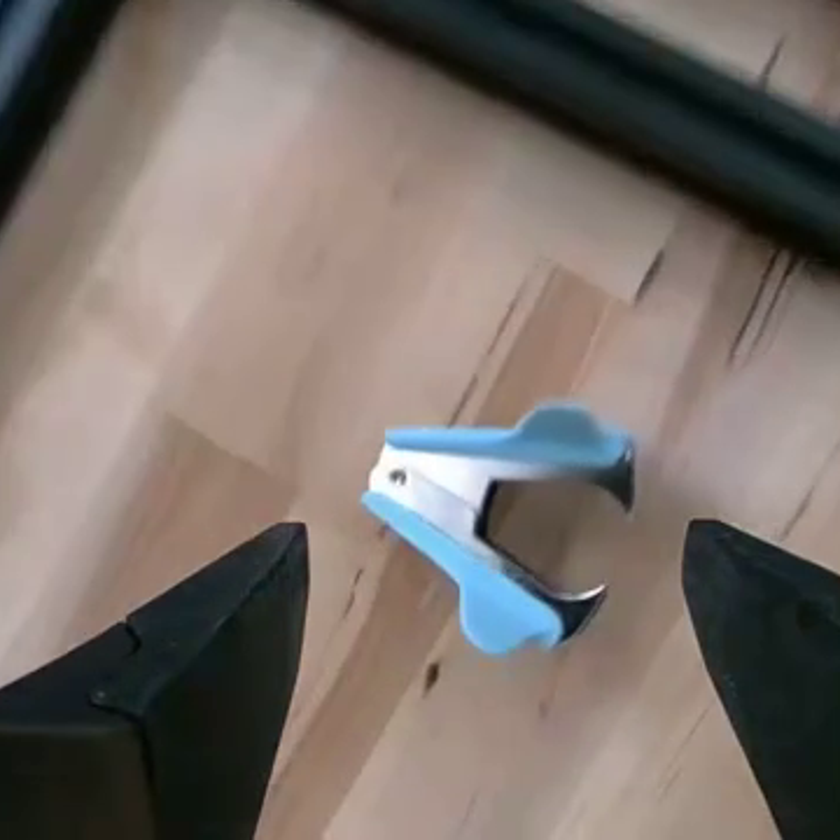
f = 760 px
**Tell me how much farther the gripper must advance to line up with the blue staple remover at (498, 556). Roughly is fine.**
About 0.04 meters

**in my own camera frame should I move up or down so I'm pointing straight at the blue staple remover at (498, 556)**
Down

